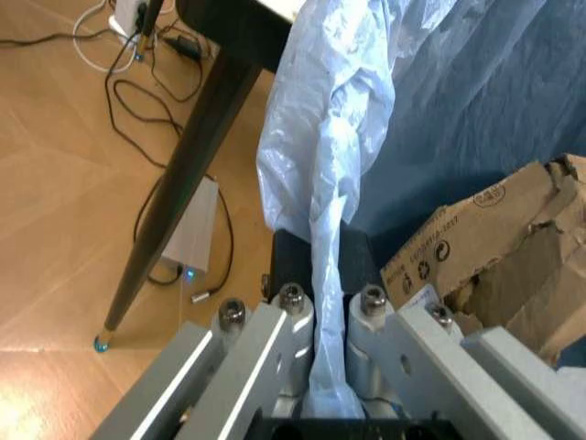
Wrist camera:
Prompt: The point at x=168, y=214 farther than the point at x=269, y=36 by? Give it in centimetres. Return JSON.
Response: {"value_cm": 21.7}

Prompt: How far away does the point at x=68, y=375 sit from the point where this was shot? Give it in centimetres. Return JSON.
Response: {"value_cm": 64.9}

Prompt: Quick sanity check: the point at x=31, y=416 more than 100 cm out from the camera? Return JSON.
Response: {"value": false}

